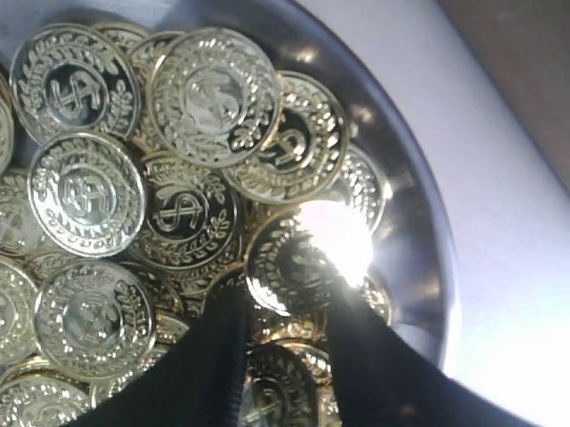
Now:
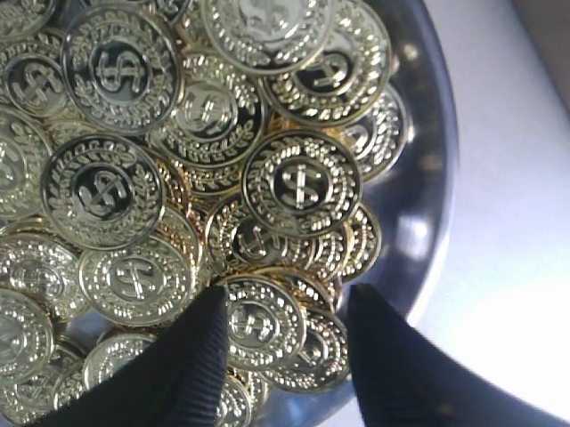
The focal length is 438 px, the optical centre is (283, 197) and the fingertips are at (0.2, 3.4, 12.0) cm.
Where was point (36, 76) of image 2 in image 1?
[10, 216]
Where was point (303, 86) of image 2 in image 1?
[266, 167]
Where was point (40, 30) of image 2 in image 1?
[4, 173]
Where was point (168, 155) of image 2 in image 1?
[150, 264]
